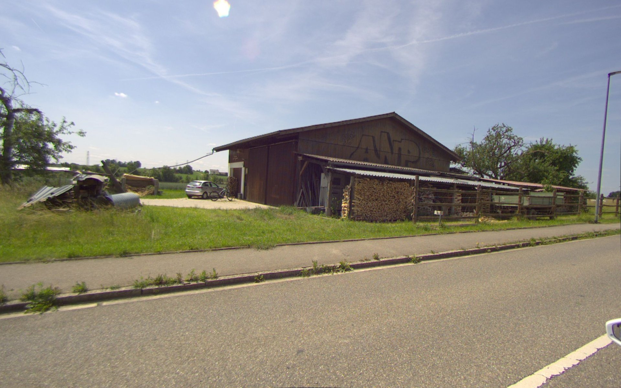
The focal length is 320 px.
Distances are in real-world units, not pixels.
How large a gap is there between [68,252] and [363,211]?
37.5 ft

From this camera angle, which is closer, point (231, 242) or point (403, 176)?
point (231, 242)

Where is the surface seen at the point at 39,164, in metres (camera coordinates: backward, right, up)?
(-15.29, -13.13, 1.46)

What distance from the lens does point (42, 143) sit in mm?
14642

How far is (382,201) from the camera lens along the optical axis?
15619 mm

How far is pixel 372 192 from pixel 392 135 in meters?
10.2

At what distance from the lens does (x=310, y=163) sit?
20.2m

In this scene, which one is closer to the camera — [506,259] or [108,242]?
[108,242]

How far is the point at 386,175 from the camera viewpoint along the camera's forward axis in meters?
15.8

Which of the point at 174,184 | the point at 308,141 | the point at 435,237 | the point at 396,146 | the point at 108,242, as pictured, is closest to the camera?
the point at 108,242

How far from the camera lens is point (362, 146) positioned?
22.3 metres

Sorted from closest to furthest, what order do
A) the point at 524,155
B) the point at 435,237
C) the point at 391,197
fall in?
1. the point at 435,237
2. the point at 391,197
3. the point at 524,155

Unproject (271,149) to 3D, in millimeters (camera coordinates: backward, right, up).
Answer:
(-22146, -2864, 3142)

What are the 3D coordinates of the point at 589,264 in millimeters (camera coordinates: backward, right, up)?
(-7095, 6164, -1464)

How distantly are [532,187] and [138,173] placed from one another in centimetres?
3160

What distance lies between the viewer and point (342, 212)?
1547 centimetres

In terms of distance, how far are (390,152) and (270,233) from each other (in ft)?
57.4

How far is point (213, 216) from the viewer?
11.8 meters

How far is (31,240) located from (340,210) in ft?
37.6

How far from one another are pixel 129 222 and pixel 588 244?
13735 millimetres

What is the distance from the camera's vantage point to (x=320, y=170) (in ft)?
59.7

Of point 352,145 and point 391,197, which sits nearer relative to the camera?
point 391,197

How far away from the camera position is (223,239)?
721cm
